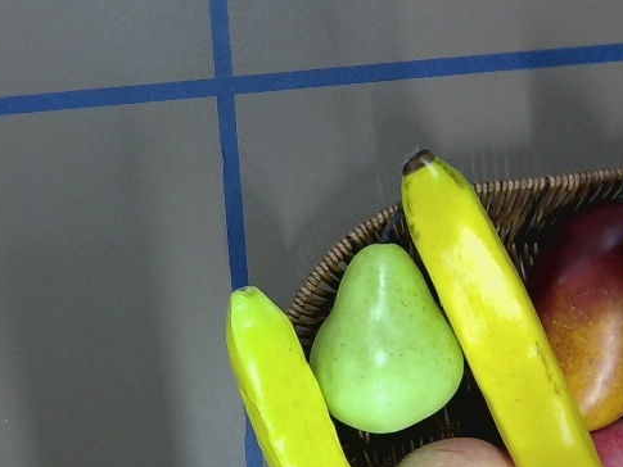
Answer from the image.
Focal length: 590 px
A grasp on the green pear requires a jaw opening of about 6.8 cm.
